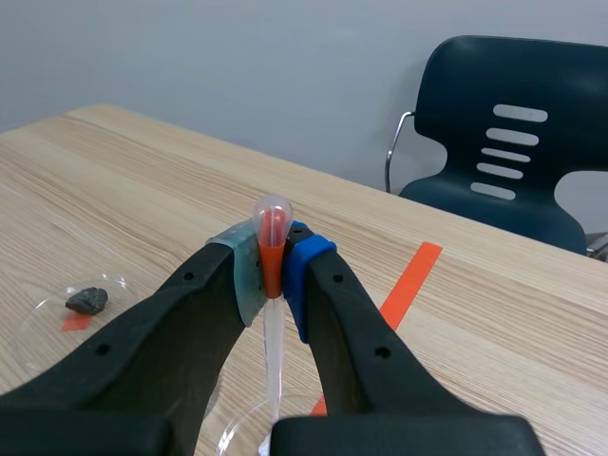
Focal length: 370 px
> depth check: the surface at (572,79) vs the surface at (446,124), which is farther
The surface at (446,124).
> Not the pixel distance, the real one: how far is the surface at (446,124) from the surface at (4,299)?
Roughly 860 millimeters.
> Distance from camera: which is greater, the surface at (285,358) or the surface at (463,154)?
The surface at (463,154).
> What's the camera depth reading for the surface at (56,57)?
Roughly 890 millimeters.
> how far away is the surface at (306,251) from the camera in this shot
Roughly 99 millimeters.
